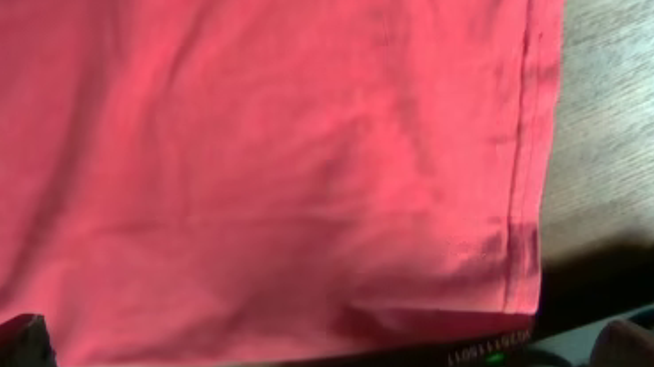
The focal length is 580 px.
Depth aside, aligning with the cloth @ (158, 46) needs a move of 6.7 centimeters left and 0.7 centimeters up.
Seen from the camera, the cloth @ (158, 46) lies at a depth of 23.2 centimeters.
